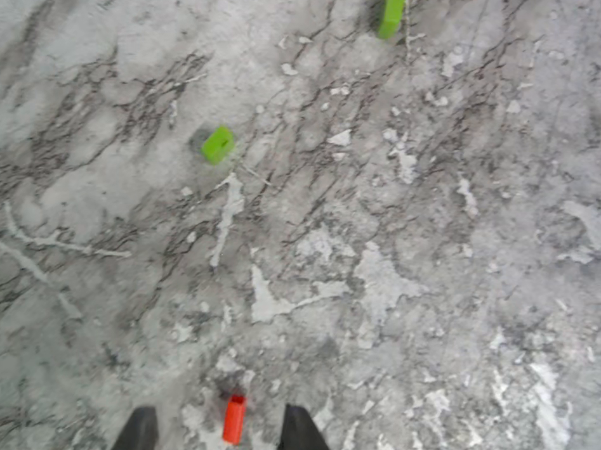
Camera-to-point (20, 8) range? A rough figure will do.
22 centimetres
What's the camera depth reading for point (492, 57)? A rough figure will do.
25 centimetres
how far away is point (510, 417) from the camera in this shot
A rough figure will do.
23 centimetres
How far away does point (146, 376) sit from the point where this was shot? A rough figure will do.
21 centimetres
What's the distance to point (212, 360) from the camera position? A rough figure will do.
22 centimetres
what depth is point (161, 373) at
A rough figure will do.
21 centimetres
